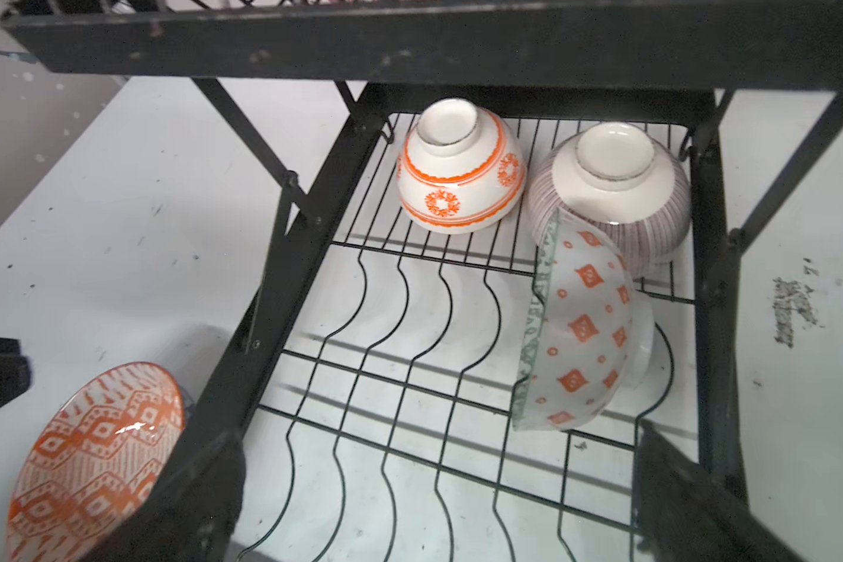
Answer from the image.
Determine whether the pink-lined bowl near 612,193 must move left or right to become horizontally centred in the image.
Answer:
Left.
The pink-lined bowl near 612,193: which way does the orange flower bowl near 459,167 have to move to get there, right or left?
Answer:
Right.
